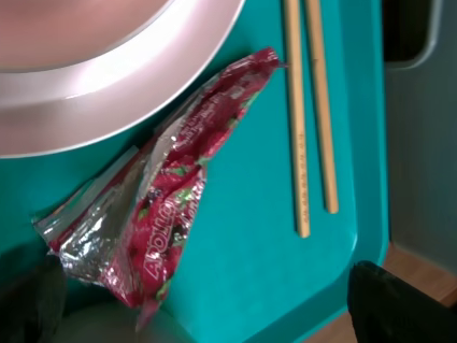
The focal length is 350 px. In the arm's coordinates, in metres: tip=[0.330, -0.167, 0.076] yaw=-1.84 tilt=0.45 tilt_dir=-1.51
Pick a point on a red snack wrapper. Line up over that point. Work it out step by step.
Red snack wrapper: at (115, 231)
Where the gripper would land: (147, 190)
Offset right in the picture ≈ -0.016 m
Offset up in the picture ≈ -0.011 m
Picture right, in the arm's axes = (cos(yaw), sin(yaw)) = (cos(-1.84), sin(-1.84)) = (-0.266, -0.964)
Picture up, in the arm's axes = (-sin(yaw), cos(yaw)) = (0.964, -0.266)
Move = offset right * picture right + offset up * picture up = -0.016 * (-0.266, -0.964) + (-0.011) * (0.964, -0.266) = (-0.006, 0.018) m
New position = tip + move = (0.330, -0.167) + (-0.006, 0.018) = (0.324, -0.149) m
Distance to move = sqrt((-0.006)^2 + 0.018^2) = 0.019 m
Lined up to begin with (within 0.02 m)? 0.019 < 0.02, so yes
